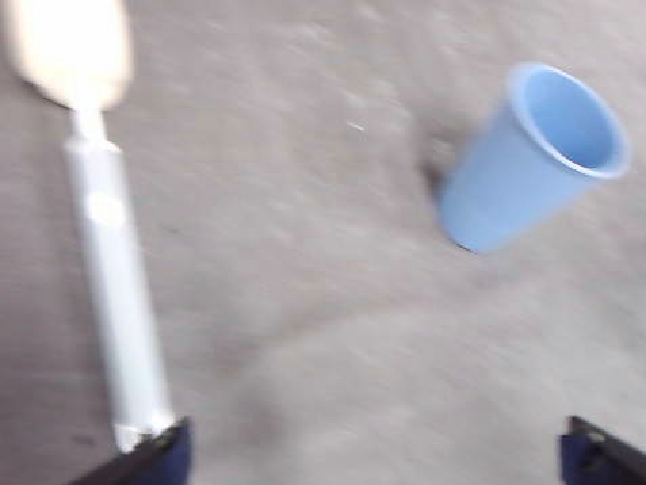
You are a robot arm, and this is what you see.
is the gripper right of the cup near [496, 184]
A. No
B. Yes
A.
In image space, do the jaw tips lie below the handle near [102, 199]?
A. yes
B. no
A.
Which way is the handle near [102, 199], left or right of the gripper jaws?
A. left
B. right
A.
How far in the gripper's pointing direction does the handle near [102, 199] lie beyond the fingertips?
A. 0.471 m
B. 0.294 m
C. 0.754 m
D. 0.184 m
D.
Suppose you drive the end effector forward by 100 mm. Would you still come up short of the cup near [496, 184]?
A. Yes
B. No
A.
